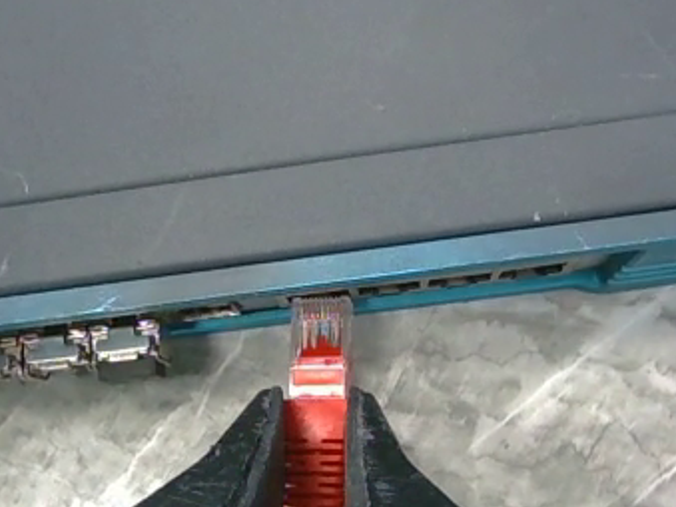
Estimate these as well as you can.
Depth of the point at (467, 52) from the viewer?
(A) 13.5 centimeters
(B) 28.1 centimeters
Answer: A
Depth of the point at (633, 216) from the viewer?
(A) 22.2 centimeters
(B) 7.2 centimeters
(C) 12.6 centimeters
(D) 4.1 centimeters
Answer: C
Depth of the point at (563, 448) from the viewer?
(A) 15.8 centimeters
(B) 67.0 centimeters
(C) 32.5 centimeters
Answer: A
